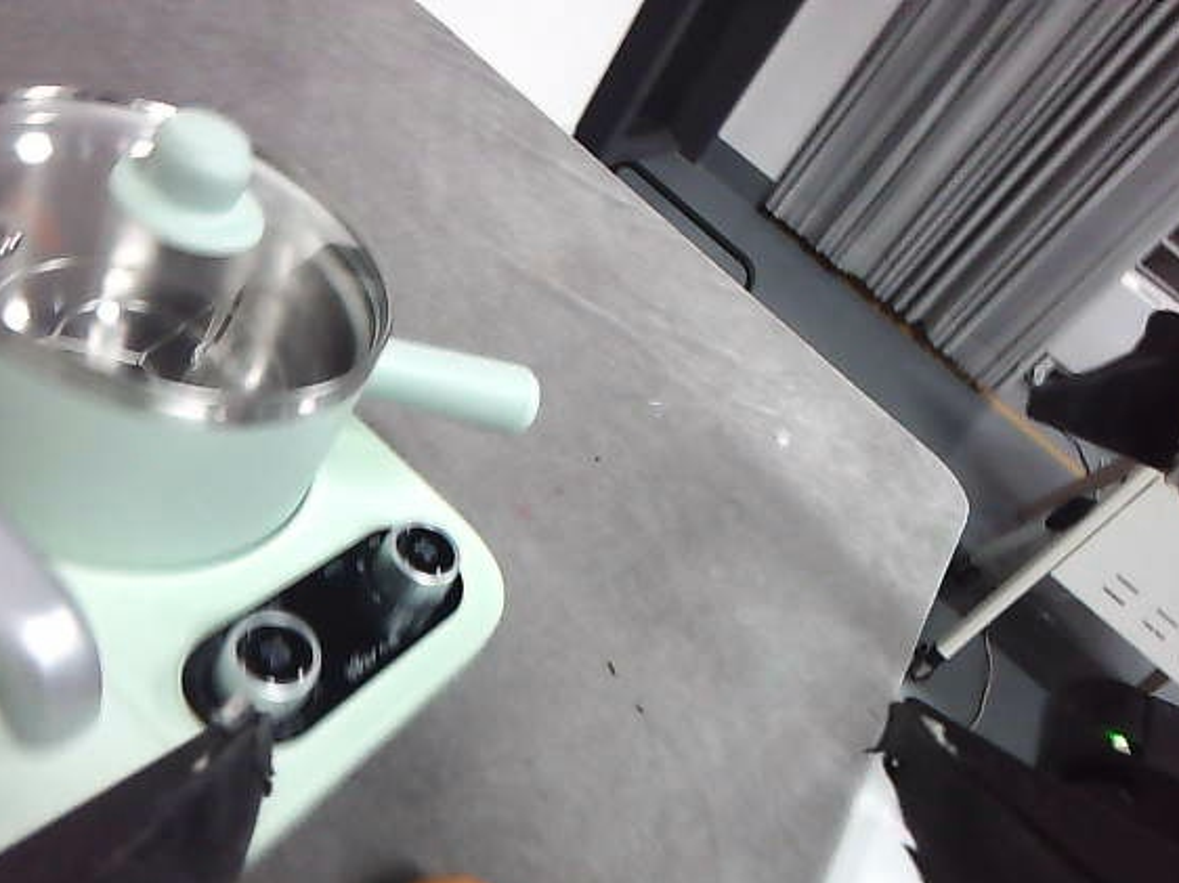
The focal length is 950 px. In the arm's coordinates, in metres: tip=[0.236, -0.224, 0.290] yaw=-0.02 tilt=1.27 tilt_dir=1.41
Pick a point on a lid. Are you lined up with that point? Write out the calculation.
Lid: at (49, 225)
Spot straight below the gripper: below the picture
Error right in the picture ≈ -0.150 m
Error up in the picture ≈ 0.232 m
Picture right, in the arm's axes = (cos(yaw), sin(yaw)) = (cos(-0.02), sin(-0.02)) = (1.000, -0.020)
Picture up, in the arm's axes = (-sin(yaw), cos(yaw)) = (0.020, 1.000)
Move = error right * picture right + error up * picture up = -0.150 * (1.000, -0.020) + 0.232 * (0.020, 1.000) = (-0.145, 0.235) m
Goal = tip + move = (0.236, -0.224) + (-0.145, 0.235) = (0.091, 0.011) m
Length of the move = sqrt((-0.145)^2 + 0.235^2) = 0.276 m
Lined up (within 0.02 m)? 0.276 >= 0.02, so no
